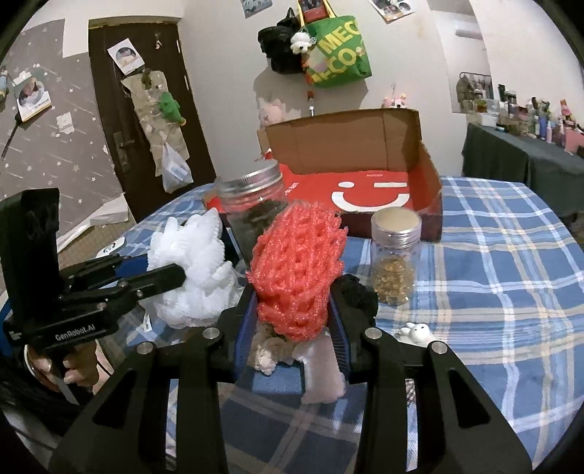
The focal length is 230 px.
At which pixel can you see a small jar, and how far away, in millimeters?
[394, 263], 157 millimeters

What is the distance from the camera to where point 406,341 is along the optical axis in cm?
13.2

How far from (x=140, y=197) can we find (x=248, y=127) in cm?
86.3

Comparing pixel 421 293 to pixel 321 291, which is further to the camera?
pixel 421 293

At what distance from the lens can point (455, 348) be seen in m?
0.120

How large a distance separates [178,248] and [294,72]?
4.077 ft

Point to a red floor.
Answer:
(313,189)

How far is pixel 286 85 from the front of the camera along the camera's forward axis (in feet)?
3.813

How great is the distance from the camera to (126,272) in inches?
6.21

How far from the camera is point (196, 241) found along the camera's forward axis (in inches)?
6.28

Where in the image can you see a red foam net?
(298, 263)

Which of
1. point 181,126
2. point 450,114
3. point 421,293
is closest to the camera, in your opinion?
point 421,293

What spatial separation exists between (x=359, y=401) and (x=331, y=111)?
4.407 ft

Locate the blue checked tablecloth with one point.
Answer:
(492, 291)

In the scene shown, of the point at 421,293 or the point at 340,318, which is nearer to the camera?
the point at 340,318

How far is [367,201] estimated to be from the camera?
34.7 cm

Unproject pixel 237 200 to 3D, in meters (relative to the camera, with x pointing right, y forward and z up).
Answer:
(-0.040, 0.165, 0.024)

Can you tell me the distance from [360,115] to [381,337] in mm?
451

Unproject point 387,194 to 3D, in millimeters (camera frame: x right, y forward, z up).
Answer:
(167, 359, 66)

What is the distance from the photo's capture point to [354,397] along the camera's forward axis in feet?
0.387

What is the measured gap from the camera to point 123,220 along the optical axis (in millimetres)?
1021
